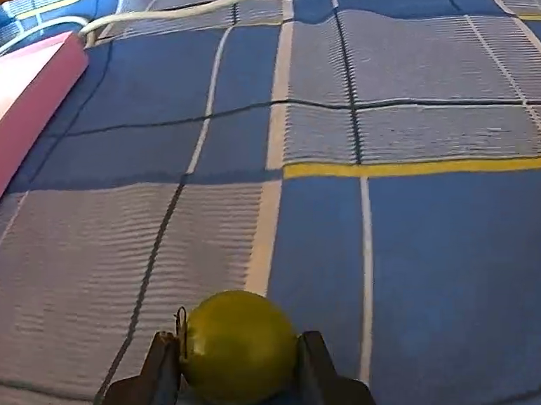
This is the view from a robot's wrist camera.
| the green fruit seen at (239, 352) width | 29 millimetres |
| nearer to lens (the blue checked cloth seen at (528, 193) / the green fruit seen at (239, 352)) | the green fruit |
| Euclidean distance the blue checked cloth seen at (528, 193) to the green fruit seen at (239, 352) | 130 millimetres |
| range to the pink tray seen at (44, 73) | 248 millimetres |
